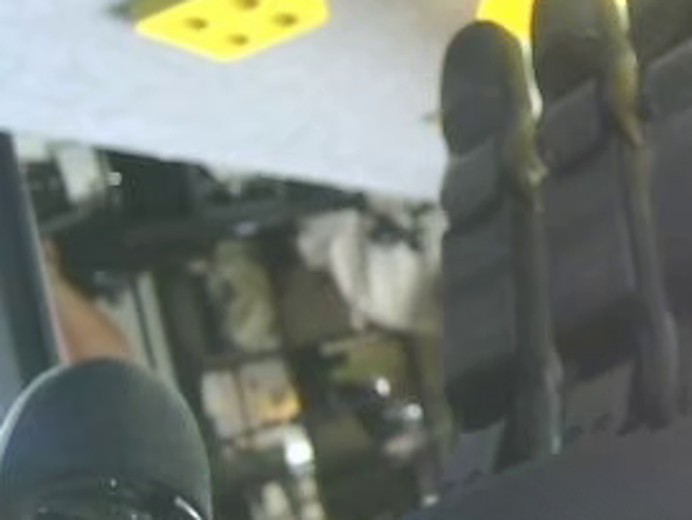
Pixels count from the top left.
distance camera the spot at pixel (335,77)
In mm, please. I'd estimate 347 millimetres.
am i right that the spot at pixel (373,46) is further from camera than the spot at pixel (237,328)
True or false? False.
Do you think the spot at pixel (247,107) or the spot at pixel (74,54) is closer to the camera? Pretty sure it's the spot at pixel (74,54).
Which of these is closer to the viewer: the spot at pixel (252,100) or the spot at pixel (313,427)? Pretty sure it's the spot at pixel (252,100).
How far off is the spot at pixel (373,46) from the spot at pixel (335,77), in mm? roughly 27 millimetres
